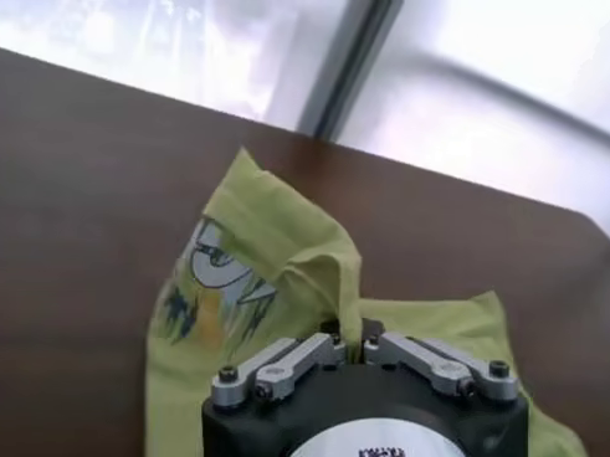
The camera's distance to the surface at (57, 386) comes out to 28.2 cm.
The camera is separated from the surface at (496, 45) by 76.2 cm.
The image puts the surface at (345, 52) at a depth of 72.8 cm.
